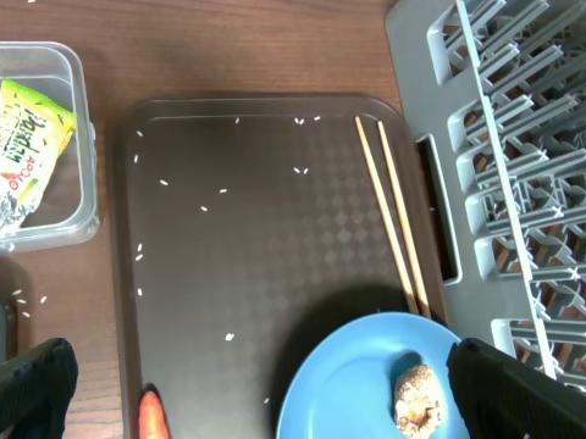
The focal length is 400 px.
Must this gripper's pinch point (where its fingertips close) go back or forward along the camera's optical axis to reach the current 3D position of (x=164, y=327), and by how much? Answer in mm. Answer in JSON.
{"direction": "forward", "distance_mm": 229}

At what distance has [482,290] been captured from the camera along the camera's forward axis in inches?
14.10

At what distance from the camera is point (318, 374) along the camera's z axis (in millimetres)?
338

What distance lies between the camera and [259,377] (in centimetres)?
33.7

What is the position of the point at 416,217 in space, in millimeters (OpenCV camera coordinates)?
(124, -2, 410)

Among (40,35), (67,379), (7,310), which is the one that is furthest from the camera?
(40,35)

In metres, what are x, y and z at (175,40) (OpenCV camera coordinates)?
(-0.117, -0.177, 0.384)

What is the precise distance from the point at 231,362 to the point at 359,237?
0.549ft

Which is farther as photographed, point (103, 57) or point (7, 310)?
point (103, 57)

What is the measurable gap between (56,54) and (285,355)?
291 millimetres

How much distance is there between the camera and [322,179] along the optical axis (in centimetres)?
39.4

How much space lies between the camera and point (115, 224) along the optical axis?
0.328 metres

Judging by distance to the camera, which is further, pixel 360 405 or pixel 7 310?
pixel 360 405

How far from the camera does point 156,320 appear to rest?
0.323 meters

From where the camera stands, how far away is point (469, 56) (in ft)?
1.183

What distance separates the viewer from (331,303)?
37.0 centimetres

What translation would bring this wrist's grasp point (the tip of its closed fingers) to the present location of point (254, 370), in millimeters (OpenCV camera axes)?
(-26, 95, 243)

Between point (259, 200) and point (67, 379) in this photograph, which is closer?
point (67, 379)

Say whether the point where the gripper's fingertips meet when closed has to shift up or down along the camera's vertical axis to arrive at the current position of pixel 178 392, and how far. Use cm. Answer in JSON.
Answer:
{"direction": "down", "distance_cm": 10.7}

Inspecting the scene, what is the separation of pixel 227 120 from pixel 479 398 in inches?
13.23

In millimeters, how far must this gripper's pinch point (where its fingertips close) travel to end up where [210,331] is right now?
254

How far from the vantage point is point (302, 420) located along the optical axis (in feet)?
1.079

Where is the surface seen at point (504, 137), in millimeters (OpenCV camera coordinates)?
(237, -92, 460)

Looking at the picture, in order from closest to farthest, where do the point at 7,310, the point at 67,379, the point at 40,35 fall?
the point at 67,379
the point at 7,310
the point at 40,35

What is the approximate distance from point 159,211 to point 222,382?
0.511ft

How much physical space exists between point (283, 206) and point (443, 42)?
0.222m

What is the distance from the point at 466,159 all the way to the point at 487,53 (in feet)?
0.590
